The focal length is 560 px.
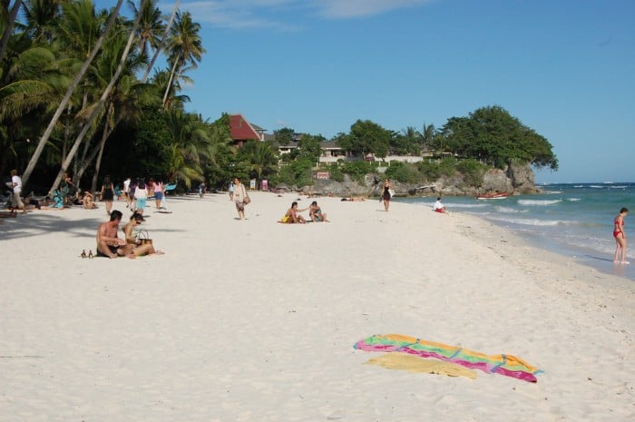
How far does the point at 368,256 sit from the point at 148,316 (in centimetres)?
596

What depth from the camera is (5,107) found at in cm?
1894

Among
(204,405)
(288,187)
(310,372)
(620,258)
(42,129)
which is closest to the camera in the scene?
(204,405)

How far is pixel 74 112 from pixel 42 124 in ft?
14.0

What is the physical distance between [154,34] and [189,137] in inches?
296

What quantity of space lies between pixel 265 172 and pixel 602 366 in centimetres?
6428

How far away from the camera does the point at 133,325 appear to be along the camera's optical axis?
635 centimetres

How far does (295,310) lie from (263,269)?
2866 millimetres

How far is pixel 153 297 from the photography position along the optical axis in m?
7.70

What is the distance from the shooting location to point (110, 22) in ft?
63.3

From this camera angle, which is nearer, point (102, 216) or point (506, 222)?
point (102, 216)

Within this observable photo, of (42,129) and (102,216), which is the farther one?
(42,129)

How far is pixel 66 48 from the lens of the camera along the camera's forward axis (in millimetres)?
26312

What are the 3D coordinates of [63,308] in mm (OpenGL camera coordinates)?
(-3096, -1185, -6895)

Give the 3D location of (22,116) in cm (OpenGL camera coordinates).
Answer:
(-1189, 380, -2273)

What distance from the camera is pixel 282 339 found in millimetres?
6023

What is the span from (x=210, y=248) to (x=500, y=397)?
29.7 ft

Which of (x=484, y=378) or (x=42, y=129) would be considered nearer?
(x=484, y=378)

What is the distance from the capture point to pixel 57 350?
5363mm

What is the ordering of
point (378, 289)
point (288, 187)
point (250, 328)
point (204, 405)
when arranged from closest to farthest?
point (204, 405)
point (250, 328)
point (378, 289)
point (288, 187)

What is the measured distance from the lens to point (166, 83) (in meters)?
45.6

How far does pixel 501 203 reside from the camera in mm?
52844

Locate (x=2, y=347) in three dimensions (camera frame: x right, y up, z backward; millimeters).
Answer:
(-2990, -1291, -5355)
